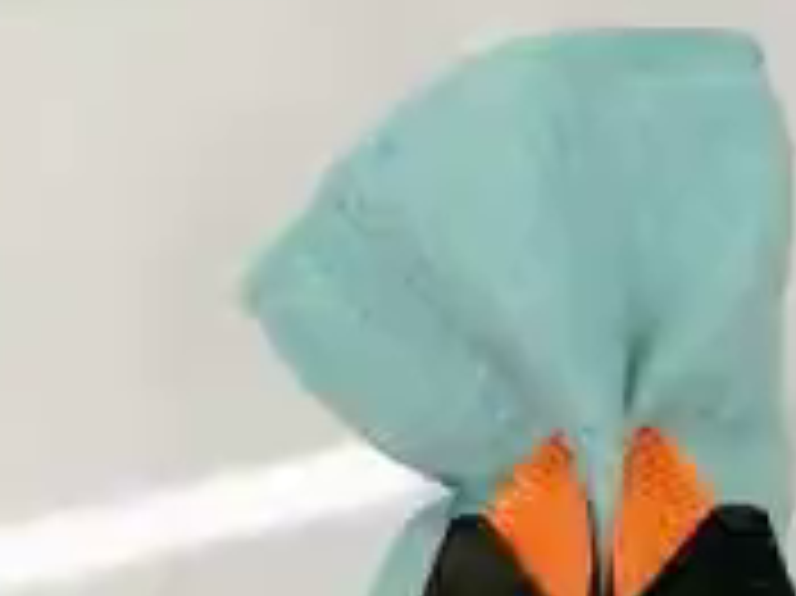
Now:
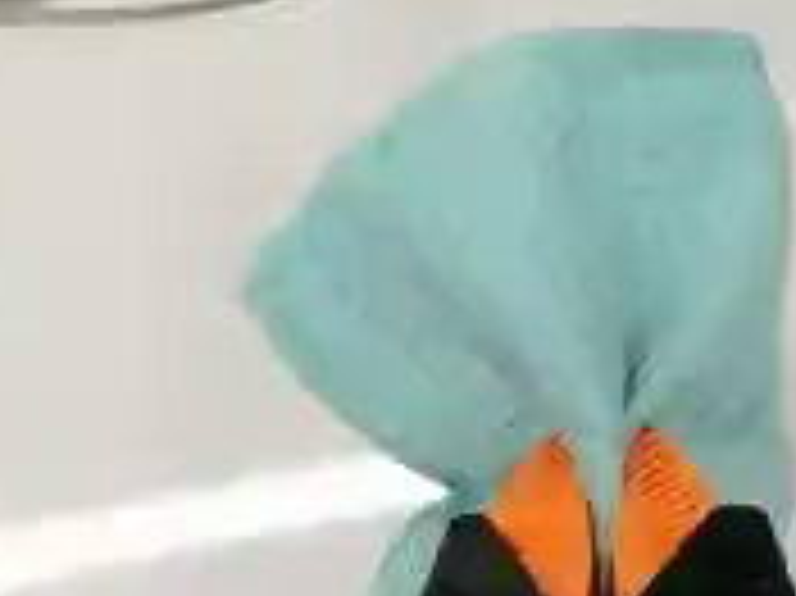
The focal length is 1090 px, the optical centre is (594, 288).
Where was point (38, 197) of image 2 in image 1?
[13, 128]
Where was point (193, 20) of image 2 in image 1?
out of view
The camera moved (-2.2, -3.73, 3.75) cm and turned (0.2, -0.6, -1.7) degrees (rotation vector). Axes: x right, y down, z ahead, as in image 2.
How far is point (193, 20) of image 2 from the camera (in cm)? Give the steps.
In image 1: out of view, so can't triangulate
Depth ≈ 43.7 cm
